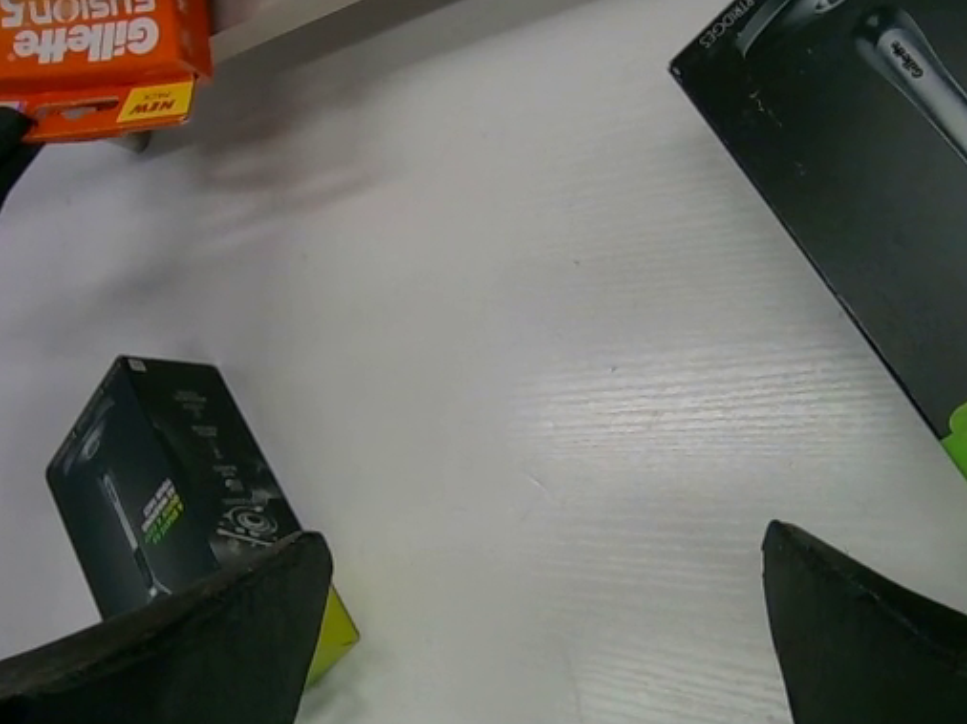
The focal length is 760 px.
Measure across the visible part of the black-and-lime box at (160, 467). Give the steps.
Actual size ≈ 10.7 cm
Edges: (62, 517), (245, 426)
Size in pixels = √((245 - 62)² + (517 - 426)²) = 204 px
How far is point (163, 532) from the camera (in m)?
0.35
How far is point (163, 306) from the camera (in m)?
0.45
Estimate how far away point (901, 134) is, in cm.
19.4
